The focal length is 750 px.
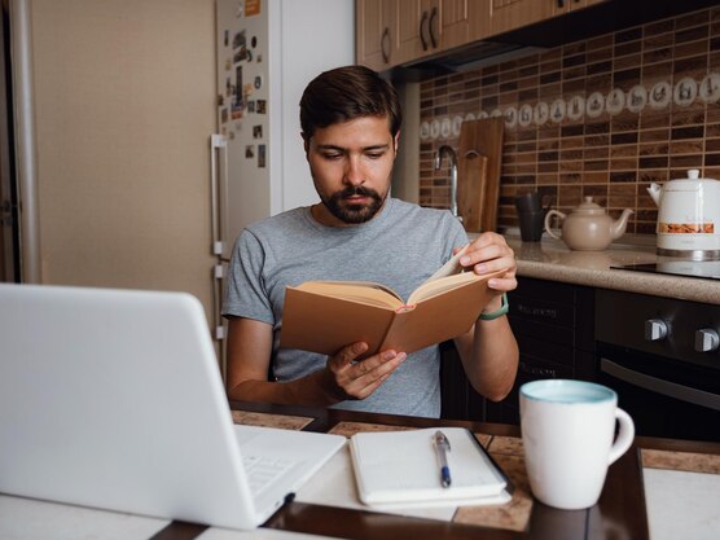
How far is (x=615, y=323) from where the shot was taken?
1.71 metres

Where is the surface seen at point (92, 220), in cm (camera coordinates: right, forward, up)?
(-125, 355, 23)

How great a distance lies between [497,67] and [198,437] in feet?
8.34

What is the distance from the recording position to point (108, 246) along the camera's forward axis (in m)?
3.58

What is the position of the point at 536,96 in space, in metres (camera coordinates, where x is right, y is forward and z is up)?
(0.64, 2.69, 0.62)

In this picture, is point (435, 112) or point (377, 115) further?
point (435, 112)

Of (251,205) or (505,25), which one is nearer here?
(505,25)

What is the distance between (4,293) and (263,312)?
832mm

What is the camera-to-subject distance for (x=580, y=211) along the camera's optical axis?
7.15 feet

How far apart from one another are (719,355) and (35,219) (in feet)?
9.67

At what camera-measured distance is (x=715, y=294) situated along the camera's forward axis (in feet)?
4.71

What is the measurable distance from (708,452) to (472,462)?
0.27m

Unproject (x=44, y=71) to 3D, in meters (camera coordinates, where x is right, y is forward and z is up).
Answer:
(-1.42, 3.41, 0.89)

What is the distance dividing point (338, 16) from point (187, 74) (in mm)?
910

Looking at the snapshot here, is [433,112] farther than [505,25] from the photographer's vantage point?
Yes

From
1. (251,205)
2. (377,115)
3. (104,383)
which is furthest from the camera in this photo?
(251,205)

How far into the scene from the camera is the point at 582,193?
8.28 ft

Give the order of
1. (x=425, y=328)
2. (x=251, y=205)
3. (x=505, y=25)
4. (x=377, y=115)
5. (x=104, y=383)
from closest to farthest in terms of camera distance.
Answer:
(x=104, y=383) < (x=425, y=328) < (x=377, y=115) < (x=505, y=25) < (x=251, y=205)

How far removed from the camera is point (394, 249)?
1.45m

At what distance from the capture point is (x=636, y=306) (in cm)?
164

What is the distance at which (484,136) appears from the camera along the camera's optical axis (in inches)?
115

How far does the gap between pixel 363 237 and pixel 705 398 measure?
0.76m

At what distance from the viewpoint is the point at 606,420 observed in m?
0.62
